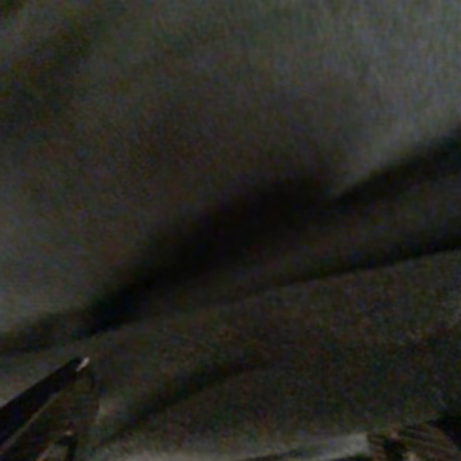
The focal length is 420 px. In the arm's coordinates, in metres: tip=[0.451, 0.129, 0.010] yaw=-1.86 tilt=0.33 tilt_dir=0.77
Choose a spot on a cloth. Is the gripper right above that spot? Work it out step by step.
Cloth: pixel (282, 202)
Spot straight below the gripper: (228, 381)
Error right in the image: about 0.008 m
Error up in the image: about 0.039 m
Image right, in the arm's axes = (cos(yaw), sin(yaw)) = (cos(-1.86), sin(-1.86)) = (-0.285, -0.958)
Image up, in the arm's axes = (-sin(yaw), cos(yaw)) = (0.958, -0.285)
Move = error right * image right + error up * image up = 0.008 * (-0.285, -0.958) + 0.039 * (0.958, -0.285) = (0.035, -0.019) m
Target = tip + move = (0.451, 0.129) + (0.035, -0.019) = (0.486, 0.110) m
Length of the move = sqrt(0.035^2 + (-0.019)^2) = 0.040 m
Lined up (within 0.02 m)? 0.040 >= 0.02, so no
